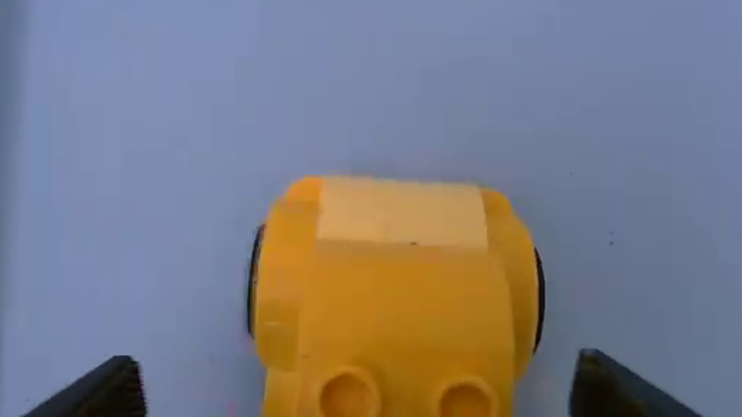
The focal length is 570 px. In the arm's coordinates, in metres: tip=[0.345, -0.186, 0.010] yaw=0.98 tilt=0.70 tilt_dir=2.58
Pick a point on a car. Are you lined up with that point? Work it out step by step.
Car: at (393, 303)
Going straight down, the gripper lands at: (356, 384)
Offset right in the picture ≈ 0.007 m
Offset up in the picture ≈ 0.013 m
Picture right, in the arm's axes = (cos(yaw), sin(yaw)) = (cos(0.98), sin(0.98)) = (0.557, 0.830)
Picture up, in the arm's axes = (-sin(yaw), cos(yaw)) = (-0.830, 0.557)
Move = offset right × picture right + offset up × picture up = 0.007 × (0.557, 0.830) + 0.013 × (-0.830, 0.557) = (-0.007, 0.013) m
Goal = tip + move = (0.345, -0.186) + (-0.007, 0.013) = (0.338, -0.173) m
Distance to move = √((-0.007)² + 0.013²) = 0.015 m
Lined up (within 0.02 m)? 0.015 < 0.02, so yes
